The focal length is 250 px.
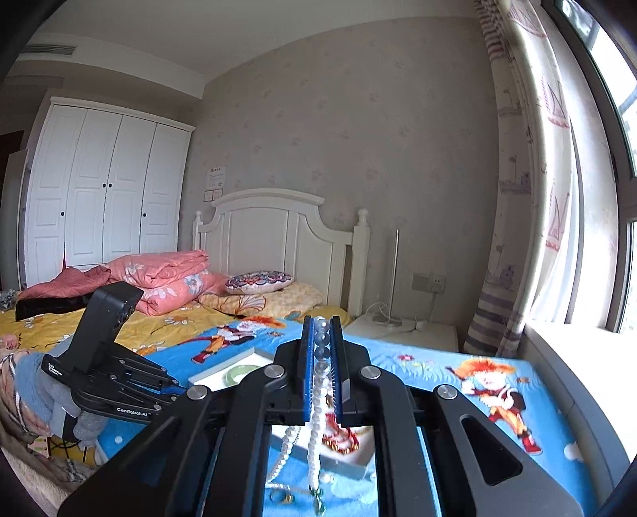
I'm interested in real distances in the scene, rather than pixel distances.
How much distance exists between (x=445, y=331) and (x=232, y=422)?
1206 millimetres

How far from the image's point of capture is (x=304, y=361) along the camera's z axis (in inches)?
3.35

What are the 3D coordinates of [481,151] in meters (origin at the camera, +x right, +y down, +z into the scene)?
(0.849, -0.589, 0.992)

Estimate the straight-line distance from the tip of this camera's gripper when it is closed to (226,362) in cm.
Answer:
34.4

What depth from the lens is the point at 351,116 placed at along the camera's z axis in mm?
1326

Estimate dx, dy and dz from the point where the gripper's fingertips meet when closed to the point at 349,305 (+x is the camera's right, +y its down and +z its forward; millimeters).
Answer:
(161, 196, 1209)

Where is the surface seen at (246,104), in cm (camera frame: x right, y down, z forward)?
(-64.0, -137.4, 174.2)

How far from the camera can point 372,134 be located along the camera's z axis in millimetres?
1274

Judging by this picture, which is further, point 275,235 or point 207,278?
point 275,235

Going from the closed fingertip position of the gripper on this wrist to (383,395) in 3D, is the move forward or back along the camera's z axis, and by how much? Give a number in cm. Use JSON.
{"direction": "back", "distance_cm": 6.4}

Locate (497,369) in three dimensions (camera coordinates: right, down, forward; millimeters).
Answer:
(402, 242, 414)

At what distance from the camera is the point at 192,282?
4.070 feet

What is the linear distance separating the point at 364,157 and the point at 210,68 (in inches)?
88.80

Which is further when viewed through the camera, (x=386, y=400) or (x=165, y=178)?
(x=165, y=178)

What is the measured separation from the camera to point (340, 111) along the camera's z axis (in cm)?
135.8

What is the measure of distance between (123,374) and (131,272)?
117.6cm

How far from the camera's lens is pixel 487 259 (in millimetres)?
1027

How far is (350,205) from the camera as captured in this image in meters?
1.361

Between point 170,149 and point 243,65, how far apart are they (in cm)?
113.4

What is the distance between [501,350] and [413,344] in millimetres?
385

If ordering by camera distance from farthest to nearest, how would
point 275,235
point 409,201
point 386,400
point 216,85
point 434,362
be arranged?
point 216,85
point 275,235
point 409,201
point 434,362
point 386,400

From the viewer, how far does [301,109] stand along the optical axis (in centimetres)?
149.2

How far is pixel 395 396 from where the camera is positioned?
65mm

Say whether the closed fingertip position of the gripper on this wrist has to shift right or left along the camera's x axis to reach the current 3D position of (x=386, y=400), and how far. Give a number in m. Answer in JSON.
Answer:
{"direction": "right", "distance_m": 0.019}

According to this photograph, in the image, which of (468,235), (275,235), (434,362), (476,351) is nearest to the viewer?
(434,362)

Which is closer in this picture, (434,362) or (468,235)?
(434,362)

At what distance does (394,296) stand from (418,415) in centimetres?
126.4
